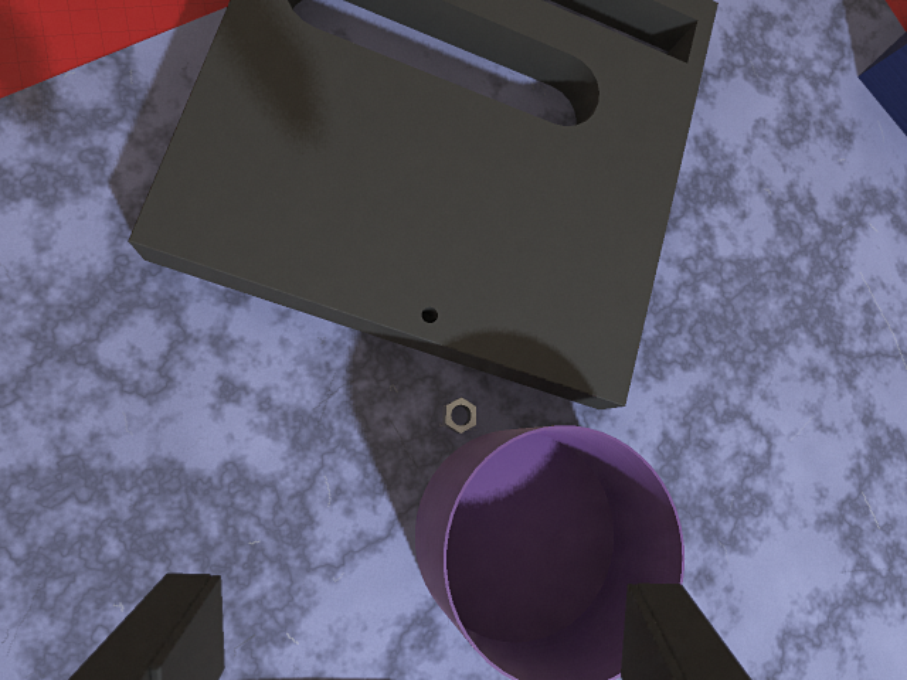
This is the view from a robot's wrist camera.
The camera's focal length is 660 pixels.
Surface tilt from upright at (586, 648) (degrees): 0°
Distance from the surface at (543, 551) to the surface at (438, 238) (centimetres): 13.5 centimeters
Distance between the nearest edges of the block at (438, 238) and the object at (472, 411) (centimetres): 1.4 centimeters
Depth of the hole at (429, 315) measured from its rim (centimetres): 1.3 centimeters
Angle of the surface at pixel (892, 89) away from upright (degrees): 0°
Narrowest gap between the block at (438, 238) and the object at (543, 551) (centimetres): 1.8 centimeters
